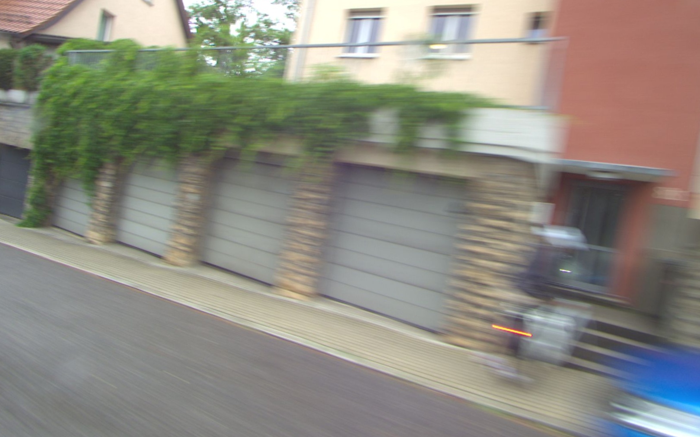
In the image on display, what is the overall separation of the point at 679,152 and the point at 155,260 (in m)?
10.5

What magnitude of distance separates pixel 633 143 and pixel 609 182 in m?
0.81

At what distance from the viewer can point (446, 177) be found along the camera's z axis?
6.00 meters

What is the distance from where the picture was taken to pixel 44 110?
34.6ft

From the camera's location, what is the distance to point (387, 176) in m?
6.69

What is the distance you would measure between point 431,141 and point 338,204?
6.28ft

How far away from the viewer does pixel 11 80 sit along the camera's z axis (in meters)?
12.2

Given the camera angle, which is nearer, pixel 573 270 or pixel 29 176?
pixel 573 270

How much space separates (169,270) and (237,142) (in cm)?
272

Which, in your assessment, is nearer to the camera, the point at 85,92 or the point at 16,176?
the point at 85,92

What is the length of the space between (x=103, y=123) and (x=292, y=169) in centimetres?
506

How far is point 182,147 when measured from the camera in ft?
29.1

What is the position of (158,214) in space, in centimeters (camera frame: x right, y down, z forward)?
(-423, -9, 931)

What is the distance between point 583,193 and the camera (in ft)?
29.0

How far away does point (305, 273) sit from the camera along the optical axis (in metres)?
6.87

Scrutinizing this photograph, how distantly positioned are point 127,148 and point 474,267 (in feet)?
25.4

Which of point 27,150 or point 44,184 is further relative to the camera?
point 27,150

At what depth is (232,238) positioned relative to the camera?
8195 mm

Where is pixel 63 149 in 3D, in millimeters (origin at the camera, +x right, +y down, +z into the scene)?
(-7100, -1651, 10398)

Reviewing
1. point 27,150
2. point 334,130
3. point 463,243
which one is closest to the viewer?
point 463,243

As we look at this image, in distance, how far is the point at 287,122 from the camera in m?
7.00

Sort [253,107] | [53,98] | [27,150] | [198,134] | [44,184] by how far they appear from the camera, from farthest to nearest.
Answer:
1. [27,150]
2. [44,184]
3. [53,98]
4. [198,134]
5. [253,107]

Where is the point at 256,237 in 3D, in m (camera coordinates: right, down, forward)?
(-1.73, 0.35, 7.88)
